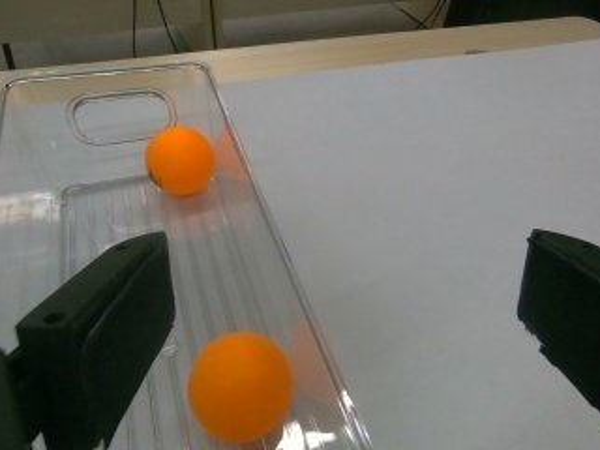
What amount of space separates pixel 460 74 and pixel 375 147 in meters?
0.154

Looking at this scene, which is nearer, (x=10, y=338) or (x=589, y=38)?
(x=10, y=338)

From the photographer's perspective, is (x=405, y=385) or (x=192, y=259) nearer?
(x=405, y=385)

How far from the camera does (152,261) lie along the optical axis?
84 millimetres

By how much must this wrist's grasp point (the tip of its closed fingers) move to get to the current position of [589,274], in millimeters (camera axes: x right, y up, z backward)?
(41, -2, 41)

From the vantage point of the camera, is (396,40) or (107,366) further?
(396,40)

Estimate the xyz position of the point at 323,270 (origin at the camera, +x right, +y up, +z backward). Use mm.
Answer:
(13, -26, -228)

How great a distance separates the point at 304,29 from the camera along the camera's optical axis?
5.226 feet

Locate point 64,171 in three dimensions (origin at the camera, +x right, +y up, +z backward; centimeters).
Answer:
(-14.3, 3.3, -24.9)

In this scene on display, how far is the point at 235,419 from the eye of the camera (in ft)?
0.486

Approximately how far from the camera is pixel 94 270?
3.00 inches

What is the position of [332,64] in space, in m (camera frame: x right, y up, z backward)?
(0.034, 0.166, -0.421)

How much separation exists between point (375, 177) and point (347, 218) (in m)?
0.046

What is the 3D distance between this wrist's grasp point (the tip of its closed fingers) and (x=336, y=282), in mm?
114

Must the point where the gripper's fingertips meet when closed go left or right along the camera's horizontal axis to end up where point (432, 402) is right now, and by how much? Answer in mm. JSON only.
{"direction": "right", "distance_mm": 49}

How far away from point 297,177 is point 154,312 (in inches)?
7.95

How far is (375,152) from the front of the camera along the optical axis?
0.301m

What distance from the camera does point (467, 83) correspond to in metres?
0.377

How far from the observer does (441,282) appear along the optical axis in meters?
0.229

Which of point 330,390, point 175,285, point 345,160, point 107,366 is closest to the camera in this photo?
point 107,366

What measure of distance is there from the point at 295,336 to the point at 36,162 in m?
0.176

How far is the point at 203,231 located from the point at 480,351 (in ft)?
0.536

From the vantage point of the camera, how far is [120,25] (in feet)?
4.109

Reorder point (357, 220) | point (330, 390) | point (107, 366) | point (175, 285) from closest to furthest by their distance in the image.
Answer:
point (107, 366) → point (330, 390) → point (175, 285) → point (357, 220)

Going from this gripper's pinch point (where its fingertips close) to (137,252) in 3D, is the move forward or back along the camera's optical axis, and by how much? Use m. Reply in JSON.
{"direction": "back", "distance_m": 0.030}

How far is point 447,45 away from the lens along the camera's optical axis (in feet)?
1.546

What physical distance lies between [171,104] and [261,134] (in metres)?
0.083
